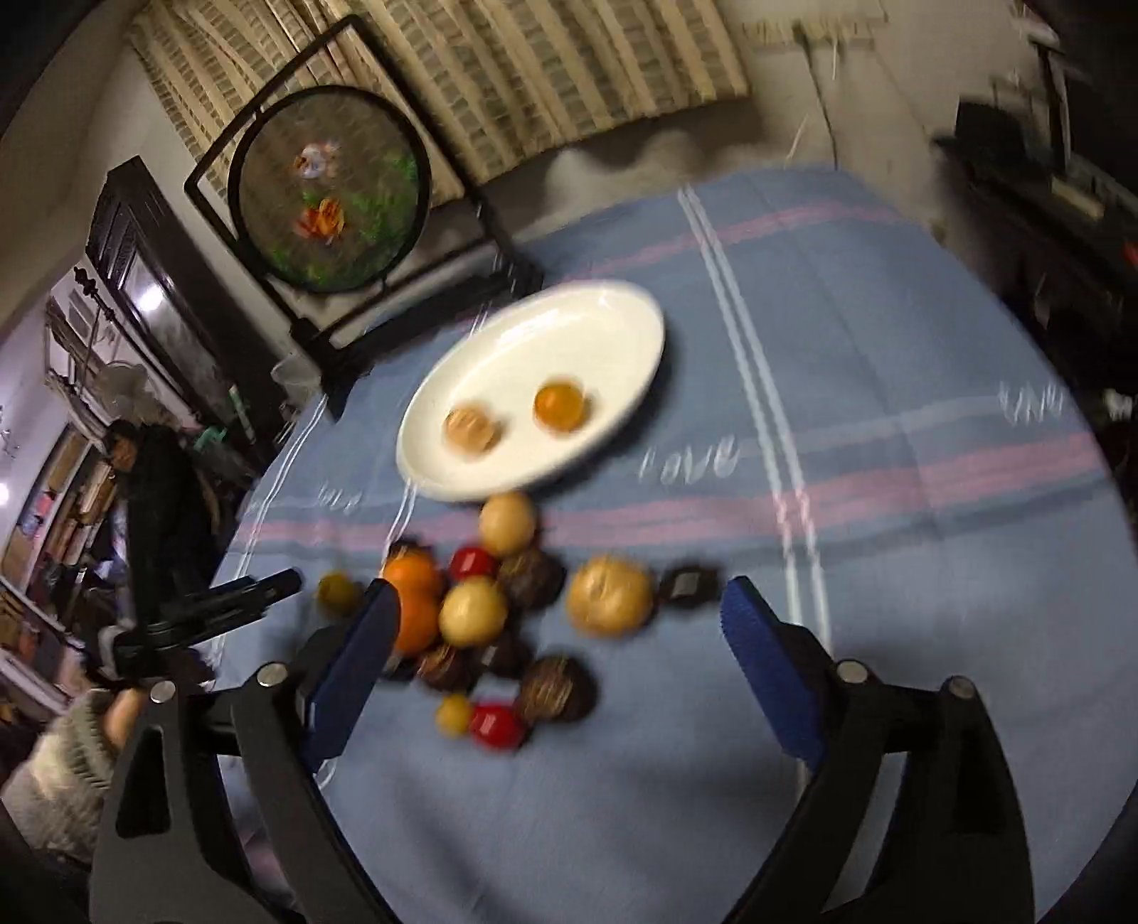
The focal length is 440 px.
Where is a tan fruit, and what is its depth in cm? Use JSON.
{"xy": [610, 595], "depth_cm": 20.7}
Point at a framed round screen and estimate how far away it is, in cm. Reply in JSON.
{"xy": [328, 192], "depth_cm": 40.6}
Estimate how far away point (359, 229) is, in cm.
45.1
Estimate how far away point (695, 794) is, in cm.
14.6
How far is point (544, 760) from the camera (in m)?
0.187
